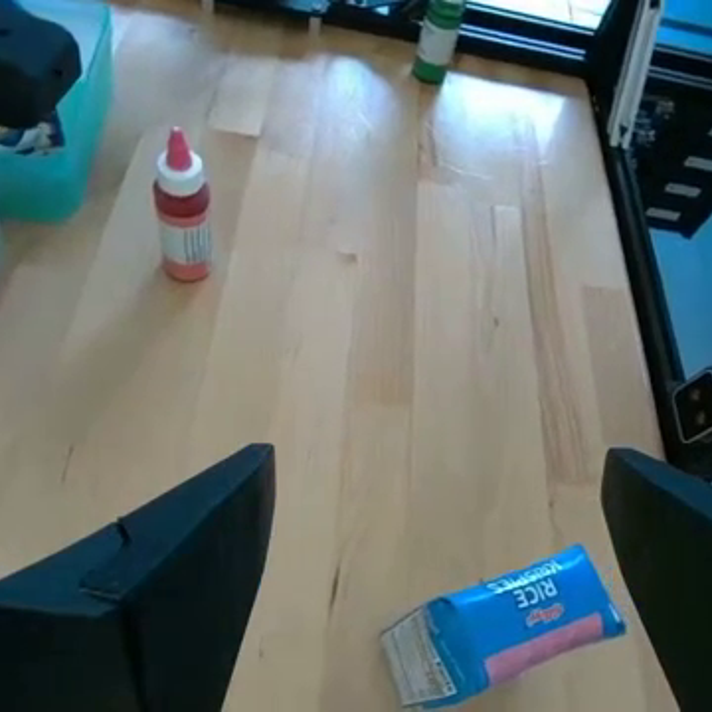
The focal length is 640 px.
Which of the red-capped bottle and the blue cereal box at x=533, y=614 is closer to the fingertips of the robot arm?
The blue cereal box.

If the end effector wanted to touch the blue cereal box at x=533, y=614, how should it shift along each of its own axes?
5.1 cm right, then 12.4 cm down, then 10.7 cm forward.

